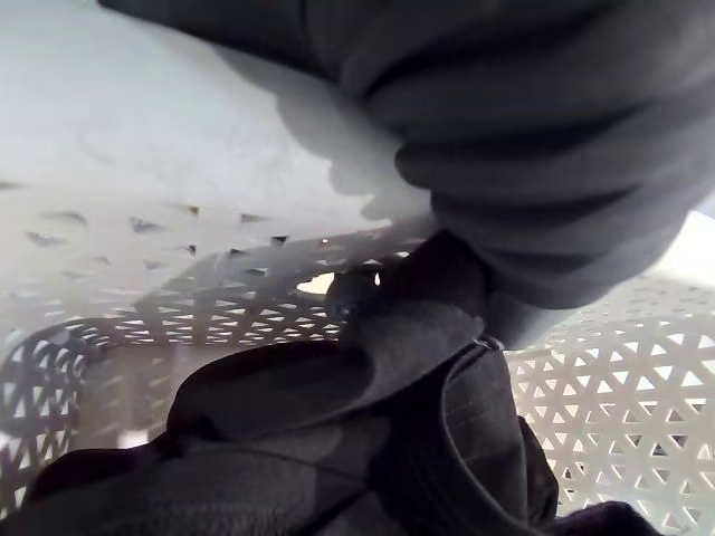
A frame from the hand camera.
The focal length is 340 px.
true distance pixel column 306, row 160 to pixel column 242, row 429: 56 millimetres.
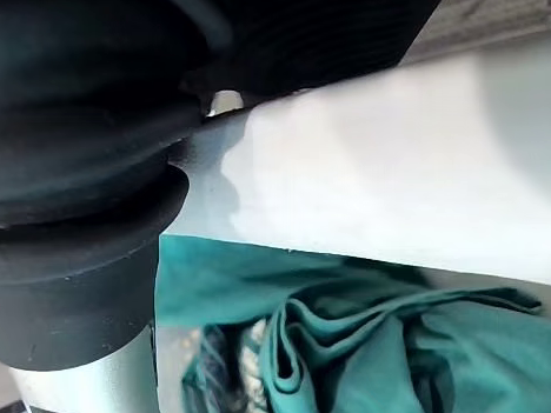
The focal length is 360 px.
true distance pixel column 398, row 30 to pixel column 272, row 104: 47 millimetres.
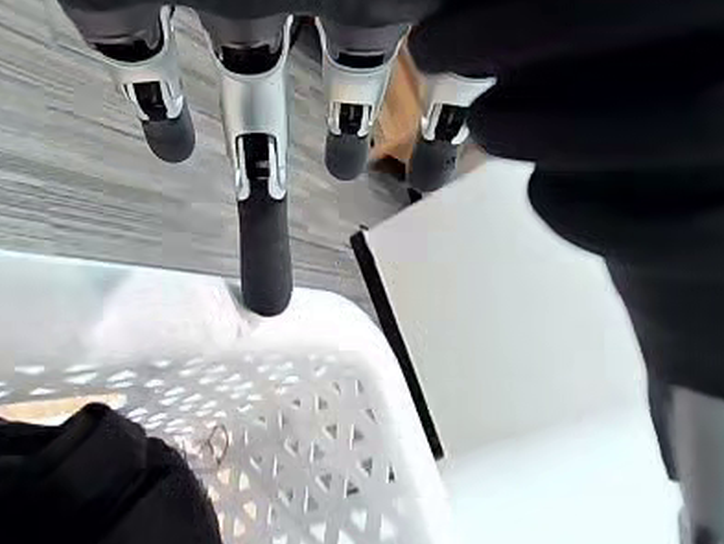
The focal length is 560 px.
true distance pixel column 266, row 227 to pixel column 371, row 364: 90 millimetres.
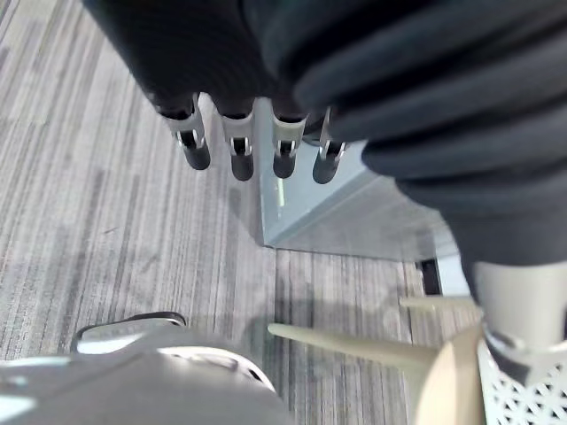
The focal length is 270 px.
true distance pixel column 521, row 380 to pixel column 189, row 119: 188 millimetres.
